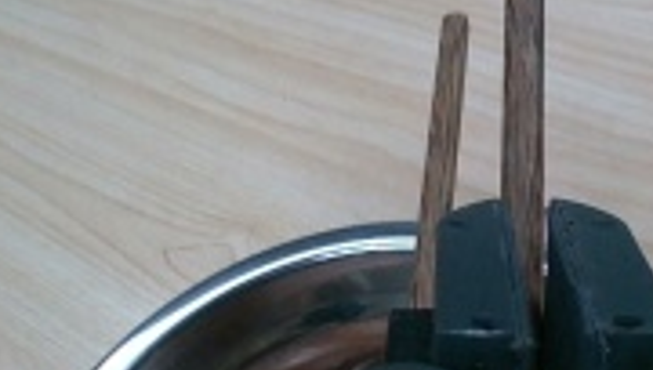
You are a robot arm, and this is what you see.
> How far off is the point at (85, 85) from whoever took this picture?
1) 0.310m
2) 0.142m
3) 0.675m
1)
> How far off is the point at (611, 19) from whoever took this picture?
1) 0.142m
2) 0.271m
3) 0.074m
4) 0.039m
2)
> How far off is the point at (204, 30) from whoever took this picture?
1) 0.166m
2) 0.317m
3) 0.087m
2)
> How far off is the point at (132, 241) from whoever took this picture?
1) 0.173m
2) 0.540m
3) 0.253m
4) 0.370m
3)
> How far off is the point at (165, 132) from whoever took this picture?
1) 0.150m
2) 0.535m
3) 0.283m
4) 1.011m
3)
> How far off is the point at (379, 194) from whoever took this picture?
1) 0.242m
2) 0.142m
1)
